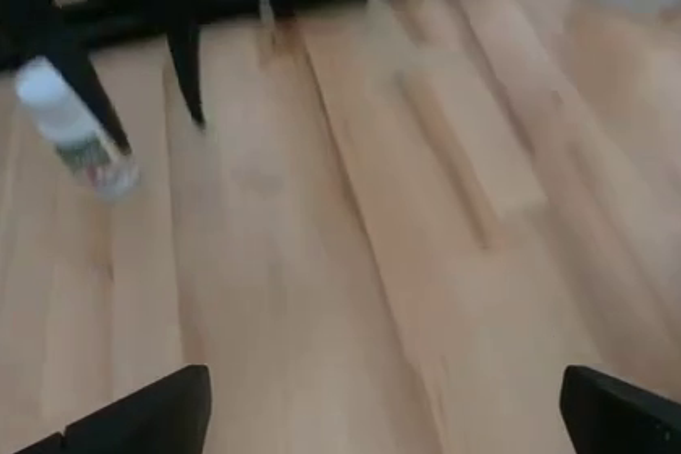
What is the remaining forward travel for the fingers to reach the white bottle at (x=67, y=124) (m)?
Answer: 0.278 metres.
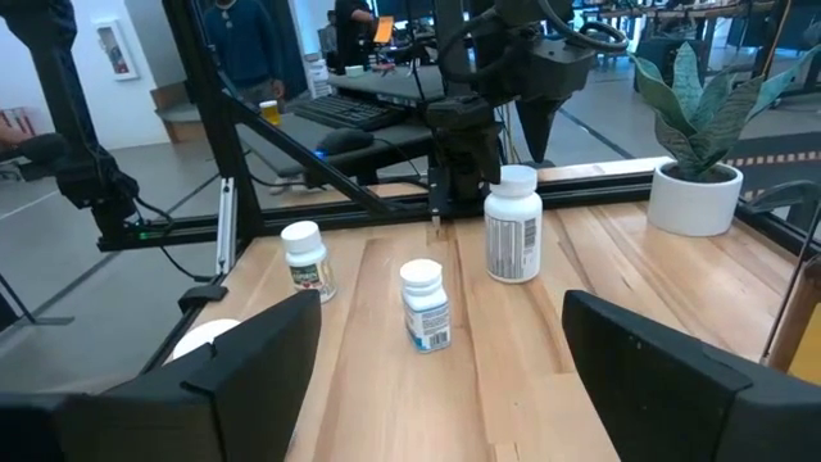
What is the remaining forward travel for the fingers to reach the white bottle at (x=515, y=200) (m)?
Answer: 0.345 metres.
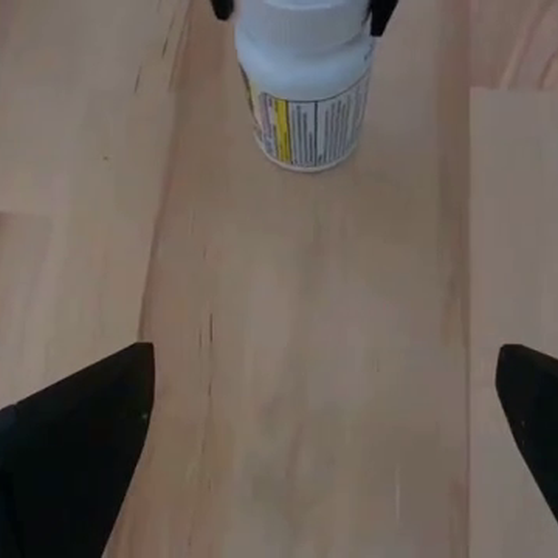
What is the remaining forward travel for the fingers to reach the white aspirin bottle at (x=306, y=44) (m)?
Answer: 0.072 metres.
